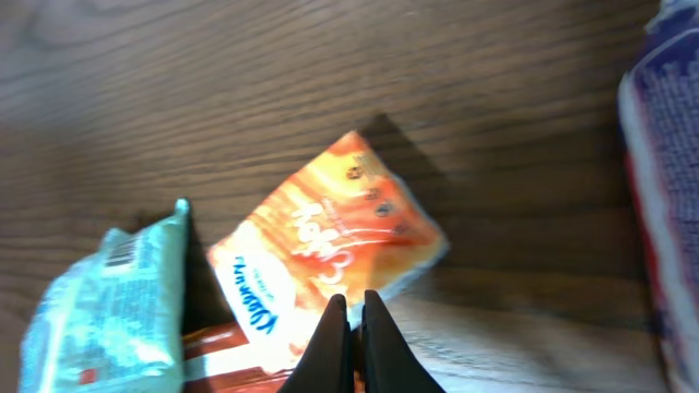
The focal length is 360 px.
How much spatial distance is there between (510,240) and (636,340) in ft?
0.144

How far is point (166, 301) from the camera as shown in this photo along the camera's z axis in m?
0.160

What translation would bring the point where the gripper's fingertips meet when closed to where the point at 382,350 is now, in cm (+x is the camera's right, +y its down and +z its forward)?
(0.7, -0.6, -3.0)

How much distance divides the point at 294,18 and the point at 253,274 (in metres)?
0.129

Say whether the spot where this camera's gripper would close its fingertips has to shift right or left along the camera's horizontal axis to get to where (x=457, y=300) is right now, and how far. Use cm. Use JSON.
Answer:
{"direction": "right", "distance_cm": 4.0}

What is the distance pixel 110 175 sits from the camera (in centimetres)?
22.9

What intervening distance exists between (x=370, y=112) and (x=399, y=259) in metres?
0.069

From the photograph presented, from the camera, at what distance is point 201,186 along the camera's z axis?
191 mm

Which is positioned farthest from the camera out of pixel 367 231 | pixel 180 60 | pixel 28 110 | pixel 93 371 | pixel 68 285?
pixel 28 110

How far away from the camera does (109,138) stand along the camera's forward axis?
23.5 cm

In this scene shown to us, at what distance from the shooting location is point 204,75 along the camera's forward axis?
0.659ft

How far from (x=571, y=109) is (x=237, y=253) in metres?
0.125

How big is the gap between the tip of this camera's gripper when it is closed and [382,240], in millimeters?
29

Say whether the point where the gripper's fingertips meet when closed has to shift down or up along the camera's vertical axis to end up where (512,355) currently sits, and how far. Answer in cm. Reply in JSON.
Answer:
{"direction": "down", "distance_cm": 1.9}

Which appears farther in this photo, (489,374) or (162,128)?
(162,128)

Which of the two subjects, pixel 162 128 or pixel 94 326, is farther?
pixel 162 128

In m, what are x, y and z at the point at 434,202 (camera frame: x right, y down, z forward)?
(0.034, 0.003, 0.136)

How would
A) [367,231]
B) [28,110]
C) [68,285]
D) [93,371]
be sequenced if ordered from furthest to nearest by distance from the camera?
[28,110]
[68,285]
[93,371]
[367,231]

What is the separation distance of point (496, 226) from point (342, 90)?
0.087m

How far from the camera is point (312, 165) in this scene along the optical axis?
12.7 centimetres

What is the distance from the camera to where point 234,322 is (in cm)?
15.9

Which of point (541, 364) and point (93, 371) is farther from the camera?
point (93, 371)

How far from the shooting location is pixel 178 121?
0.206 meters

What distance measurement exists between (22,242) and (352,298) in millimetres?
296

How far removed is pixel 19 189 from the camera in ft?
0.922

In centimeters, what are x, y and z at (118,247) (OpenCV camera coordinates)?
(-11.2, 2.6, 17.3)

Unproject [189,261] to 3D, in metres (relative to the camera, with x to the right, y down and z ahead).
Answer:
(-0.084, 0.035, 0.188)
